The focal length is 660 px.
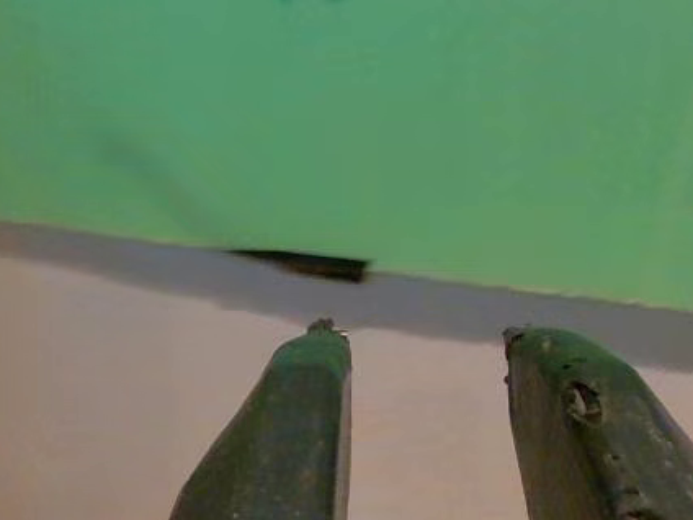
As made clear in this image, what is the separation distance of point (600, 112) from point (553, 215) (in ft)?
0.169

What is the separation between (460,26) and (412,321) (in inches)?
6.12

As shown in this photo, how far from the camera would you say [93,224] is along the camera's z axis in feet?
1.287

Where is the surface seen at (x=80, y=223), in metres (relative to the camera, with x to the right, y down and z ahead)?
(-0.156, -0.021, 0.395)

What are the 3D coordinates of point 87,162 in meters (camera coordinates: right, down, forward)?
(-0.144, -0.054, 0.374)

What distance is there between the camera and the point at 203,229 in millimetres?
370

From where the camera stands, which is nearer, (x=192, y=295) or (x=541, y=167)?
(x=541, y=167)

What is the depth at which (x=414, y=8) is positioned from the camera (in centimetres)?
28.6

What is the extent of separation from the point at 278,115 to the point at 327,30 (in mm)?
48

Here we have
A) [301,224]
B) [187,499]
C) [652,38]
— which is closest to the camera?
[187,499]

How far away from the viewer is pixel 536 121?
290 mm

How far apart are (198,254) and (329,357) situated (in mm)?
319

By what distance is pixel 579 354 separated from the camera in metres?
0.078

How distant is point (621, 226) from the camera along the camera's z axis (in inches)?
11.74

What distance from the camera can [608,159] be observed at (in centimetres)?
28.8

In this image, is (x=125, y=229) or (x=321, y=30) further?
(x=125, y=229)

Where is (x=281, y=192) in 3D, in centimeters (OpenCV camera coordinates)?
(-3.3, -3.5, 34.4)

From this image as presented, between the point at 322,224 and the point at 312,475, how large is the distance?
0.284 metres

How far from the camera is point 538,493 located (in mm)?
85

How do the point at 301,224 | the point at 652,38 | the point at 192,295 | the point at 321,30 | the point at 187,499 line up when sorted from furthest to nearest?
the point at 192,295
the point at 301,224
the point at 321,30
the point at 652,38
the point at 187,499

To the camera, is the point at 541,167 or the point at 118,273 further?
the point at 118,273

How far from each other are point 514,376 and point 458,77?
22.0cm

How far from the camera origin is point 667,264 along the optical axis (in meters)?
0.299
